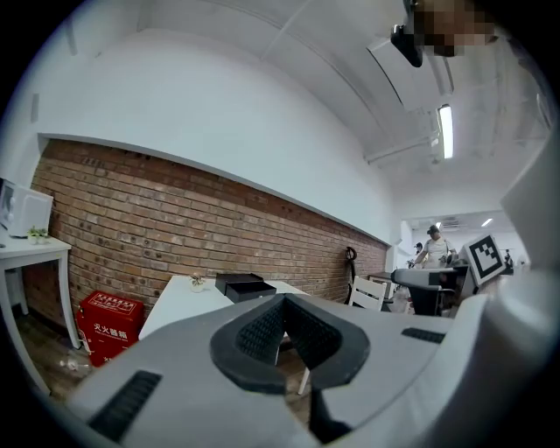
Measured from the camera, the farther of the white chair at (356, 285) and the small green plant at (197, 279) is the white chair.
